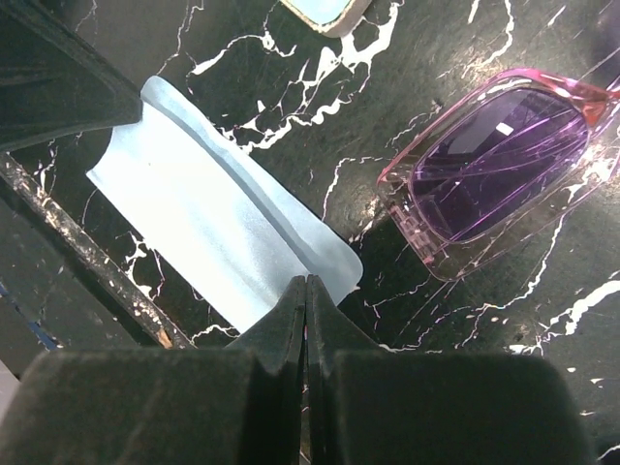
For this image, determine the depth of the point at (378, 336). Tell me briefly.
6.5 inches from the camera.
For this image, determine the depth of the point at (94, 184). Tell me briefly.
8.2 inches from the camera.
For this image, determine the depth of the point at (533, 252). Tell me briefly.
5.3 inches from the camera.
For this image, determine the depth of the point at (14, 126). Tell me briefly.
5.3 inches from the camera.
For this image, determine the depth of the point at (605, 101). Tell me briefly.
4.6 inches from the camera.
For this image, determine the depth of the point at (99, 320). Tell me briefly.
9.5 inches from the camera.
